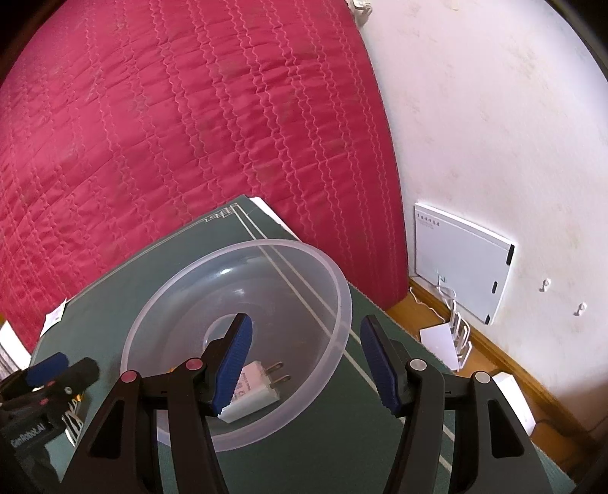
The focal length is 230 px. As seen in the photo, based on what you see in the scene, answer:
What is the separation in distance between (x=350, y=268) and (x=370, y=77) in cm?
65.9

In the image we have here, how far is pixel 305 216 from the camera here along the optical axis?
2.161 ft

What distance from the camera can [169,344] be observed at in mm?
209

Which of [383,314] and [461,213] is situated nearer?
[383,314]

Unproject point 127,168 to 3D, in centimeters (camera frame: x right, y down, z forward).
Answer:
(-43.4, -21.9, 42.3)

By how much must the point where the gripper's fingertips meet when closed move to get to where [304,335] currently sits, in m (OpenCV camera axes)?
(-0.001, 0.028, 0.056)

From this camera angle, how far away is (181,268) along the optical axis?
1.155ft

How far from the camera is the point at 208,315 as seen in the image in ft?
0.759

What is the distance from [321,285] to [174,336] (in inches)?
6.65

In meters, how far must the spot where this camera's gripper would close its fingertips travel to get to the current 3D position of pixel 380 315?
0.079

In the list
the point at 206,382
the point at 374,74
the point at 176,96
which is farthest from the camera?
the point at 374,74

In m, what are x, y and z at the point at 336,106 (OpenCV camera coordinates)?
(0.090, -0.430, 0.563)

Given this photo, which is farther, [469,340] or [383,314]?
[469,340]

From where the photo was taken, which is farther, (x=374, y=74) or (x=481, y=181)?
(x=374, y=74)

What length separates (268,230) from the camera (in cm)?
36.5

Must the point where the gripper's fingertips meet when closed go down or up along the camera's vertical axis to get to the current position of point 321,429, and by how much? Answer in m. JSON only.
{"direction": "down", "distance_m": 0.072}

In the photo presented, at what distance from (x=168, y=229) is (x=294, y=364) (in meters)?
0.521

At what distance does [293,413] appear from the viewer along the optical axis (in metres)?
0.103

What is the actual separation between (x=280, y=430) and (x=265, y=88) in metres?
0.657

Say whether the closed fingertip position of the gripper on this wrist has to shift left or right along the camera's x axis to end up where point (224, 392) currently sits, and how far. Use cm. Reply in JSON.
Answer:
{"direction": "left", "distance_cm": 3.0}

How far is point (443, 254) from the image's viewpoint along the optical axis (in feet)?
2.350

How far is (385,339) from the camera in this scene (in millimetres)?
88

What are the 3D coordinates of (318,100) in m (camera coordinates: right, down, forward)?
(0.038, -0.431, 0.538)

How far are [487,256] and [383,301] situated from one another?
1.680ft

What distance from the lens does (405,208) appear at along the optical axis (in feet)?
2.690

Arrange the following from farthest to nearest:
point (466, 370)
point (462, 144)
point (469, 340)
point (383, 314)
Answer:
point (469, 340) > point (466, 370) > point (462, 144) > point (383, 314)

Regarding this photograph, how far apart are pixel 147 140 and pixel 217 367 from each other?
0.584 m
